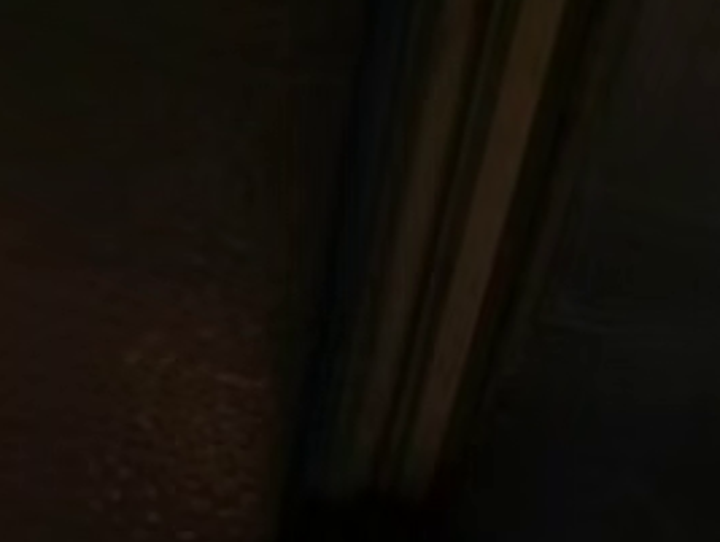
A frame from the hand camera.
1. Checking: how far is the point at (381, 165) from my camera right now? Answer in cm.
7.8
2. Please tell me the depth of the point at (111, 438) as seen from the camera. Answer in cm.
9.2
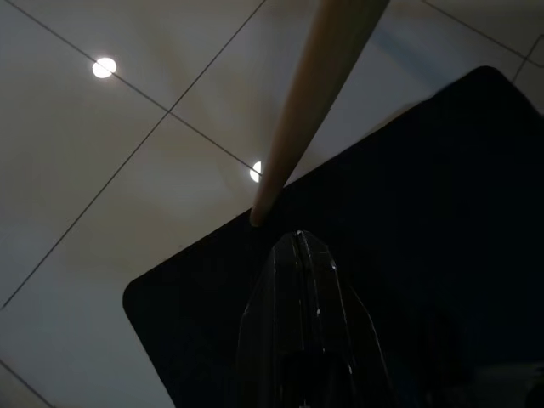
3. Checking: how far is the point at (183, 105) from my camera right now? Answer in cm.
76.2
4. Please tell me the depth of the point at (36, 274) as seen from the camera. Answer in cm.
67.8
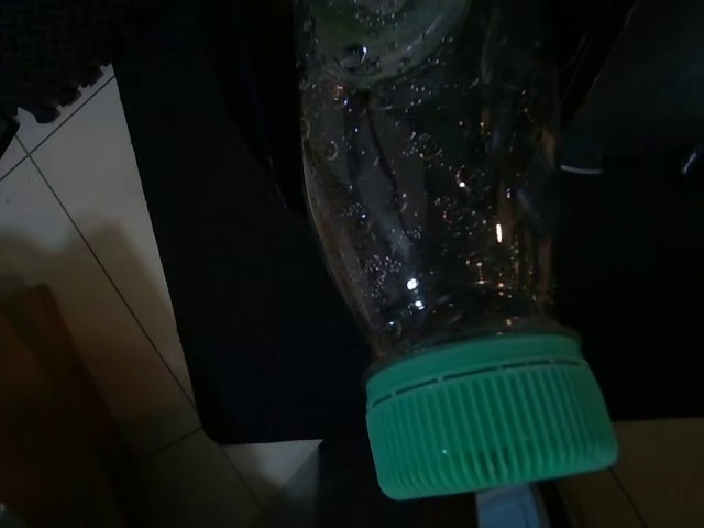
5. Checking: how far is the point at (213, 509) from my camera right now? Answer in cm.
84.9
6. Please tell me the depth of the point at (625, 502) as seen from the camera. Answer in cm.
67.6
